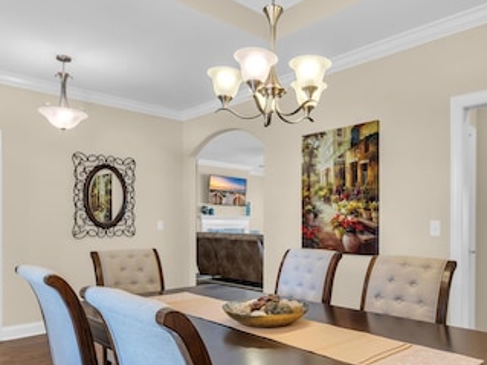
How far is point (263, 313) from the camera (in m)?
1.873
